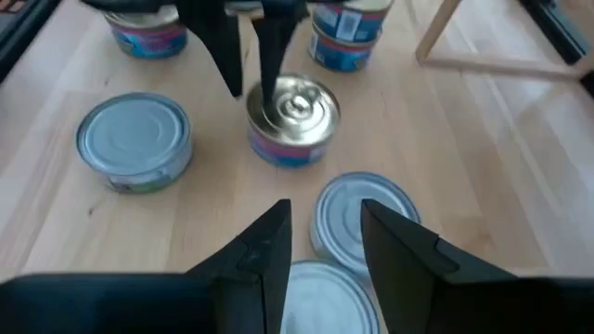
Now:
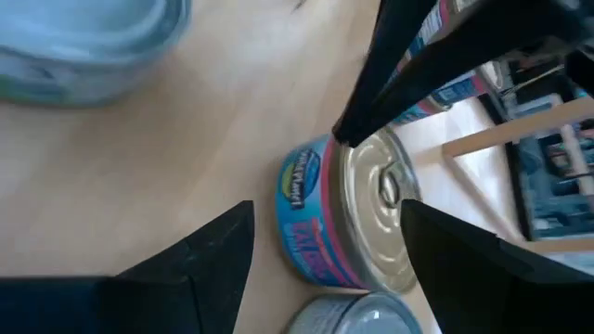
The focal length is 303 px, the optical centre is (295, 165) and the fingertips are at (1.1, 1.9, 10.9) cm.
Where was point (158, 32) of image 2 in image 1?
[182, 130]
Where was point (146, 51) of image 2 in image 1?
[182, 141]
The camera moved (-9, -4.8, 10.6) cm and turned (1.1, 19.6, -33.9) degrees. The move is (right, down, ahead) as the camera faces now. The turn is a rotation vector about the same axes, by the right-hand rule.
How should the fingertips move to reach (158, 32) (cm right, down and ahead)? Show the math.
In image 1: (182, 130)
Lens distortion: small
With the camera's turn undone = (182, 130) rotated by (-1.1, -19.6, 33.9) degrees = (98, 28)
Disparity in x = 98 − 158 = -60 px
Pixels from centre = 98 − 295 = -197 px
Depth = (focal length × move right − pixels from centre × move ahead) / disparity = (303 × (-9) − (-197) × 10.6) / (-60) = (-2727 − (-2088.2)) / (-60) = -638.8 / (-60) = 10.6 cm
Right of the camera = (x − centre x) × depth / focal length = (158 − 295) × 10.6 / 303 = -4.8 cm
Down from the camera = (y − centre y) × depth / focal length = (32 − 165) × 10.6 / 303 = -4.7 cm
Offset = (right, down, depth) − fingertips = (-4.8, -4.7, 10.6) − (1.1, 1.9, 10.9) = (-5.9, -6.6, -0.3) cm
Between the fingers? no
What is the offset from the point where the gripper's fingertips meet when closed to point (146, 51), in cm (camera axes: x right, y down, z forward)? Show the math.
In image 1: (182, 141)
Lens distortion: small
With the camera's turn undone = (182, 141) rotated by (-1.1, -19.6, 33.9) degrees = (89, 38)
Disparity in x = 89 − 146 = -57 px
Pixels from centre = 89 − 295 = -206 px
Depth = (focal length × move right − pixels from centre × move ahead) / disparity = (303 × (-9) − (-206) × 10.6) / (-57) = (-2727 − (-2183.6)) / (-57) = -543.4 / (-57) = 9.5 cm
Right of the camera = (x − centre x) × depth / focal length = (146 − 295) × 9.5 / 303 = -4.7 cm
Down from the camera = (y − centre y) × depth / focal length = (51 − 165) × 9.5 / 303 = -3.6 cm
Offset = (right, down, depth) − fingertips = (-4.7, -3.6, 9.5) − (1.1, 1.9, 10.9) = (-5.8, -5.5, -1.4) cm
Between the fingers? no
